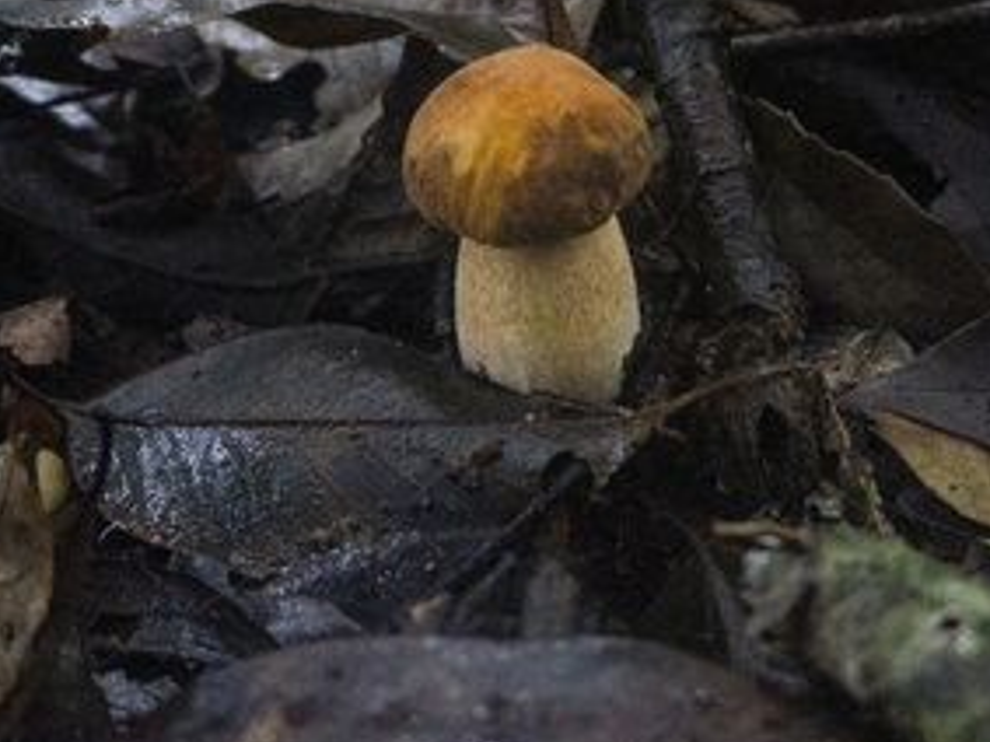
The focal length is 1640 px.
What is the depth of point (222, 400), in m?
0.267
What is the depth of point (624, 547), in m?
0.247
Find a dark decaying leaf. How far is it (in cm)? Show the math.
Location: (320, 446)
Edges: (75, 453), (634, 439)
Size in the image = √((634 - 75)² + (453 - 439)²) = 559 px
Physical size ≈ 8.8 cm
Distance = focal length · physical size / size in the image = 1640 · 8.8 / 559 = 25.8 cm
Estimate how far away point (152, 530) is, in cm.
25.1
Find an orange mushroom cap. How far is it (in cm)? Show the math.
Location: (526, 148)
Edges: (400, 162), (648, 138)
Size in the image = √((648 - 400)² + (162 - 138)²) = 249 px
Physical size ≈ 3.9 cm
Distance = focal length · physical size / size in the image = 1640 · 3.9 / 249 = 25.7 cm
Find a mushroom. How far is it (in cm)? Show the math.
Location: (536, 215)
Edges: (508, 50), (564, 393)
Size in the image = √((564 - 508)² + (393 - 50)²) = 348 px
Physical size ≈ 5.5 cm
Distance = focal length · physical size / size in the image = 1640 · 5.5 / 348 = 25.9 cm
